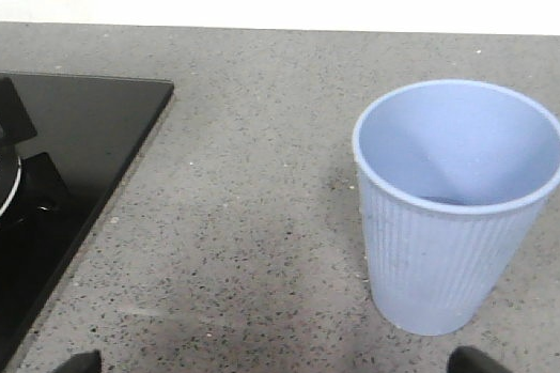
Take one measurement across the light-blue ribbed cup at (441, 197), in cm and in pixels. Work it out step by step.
True span: about 8.0 cm
Edges: (352, 139), (518, 247)
Span in pixels = sqrt((518 - 352)^2 + (247 - 139)^2) = 198 px
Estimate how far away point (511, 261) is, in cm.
30.1
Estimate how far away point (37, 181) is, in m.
0.373
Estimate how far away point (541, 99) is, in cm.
39.4
